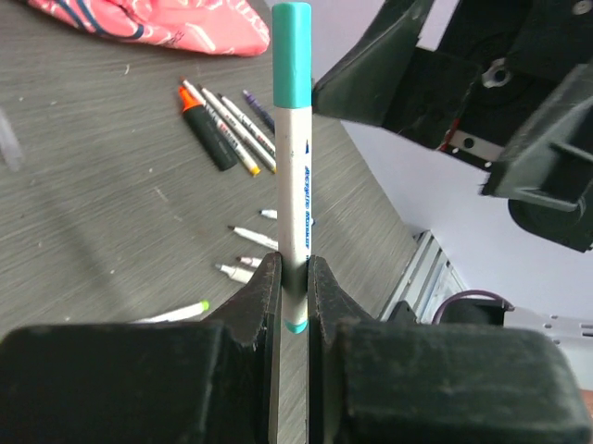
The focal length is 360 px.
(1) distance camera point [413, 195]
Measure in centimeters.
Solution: 67.5cm
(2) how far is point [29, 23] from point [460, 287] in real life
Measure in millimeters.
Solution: 722mm
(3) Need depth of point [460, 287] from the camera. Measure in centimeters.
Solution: 68.8cm
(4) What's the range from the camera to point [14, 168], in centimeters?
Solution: 25.8cm
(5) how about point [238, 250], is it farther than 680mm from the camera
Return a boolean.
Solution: False
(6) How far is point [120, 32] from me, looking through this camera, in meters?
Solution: 0.337m
